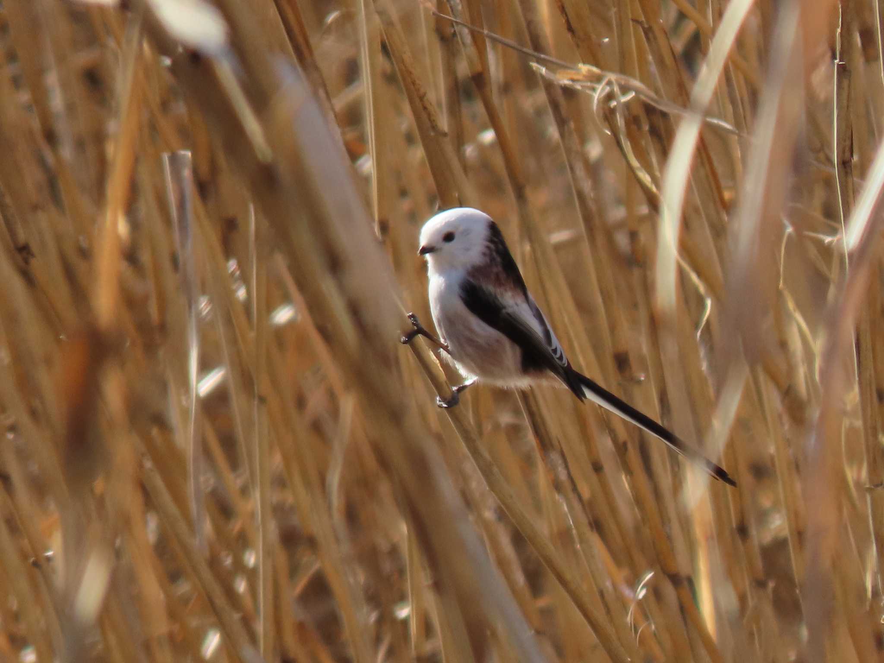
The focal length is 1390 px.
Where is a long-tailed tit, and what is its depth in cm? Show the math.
Location: (506, 322)
Opposite edges: (421, 242), (734, 484)
Span in pixels = √((734 - 421)² + (484 - 242)²) = 396 px
Actual span ≈ 13.3 cm
Depth = focal length × actual span / span in pixels = 1390 × 13.3 / 396 = 46.7 cm
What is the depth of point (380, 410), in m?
0.239
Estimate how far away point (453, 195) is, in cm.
37.2
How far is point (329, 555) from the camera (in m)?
0.391
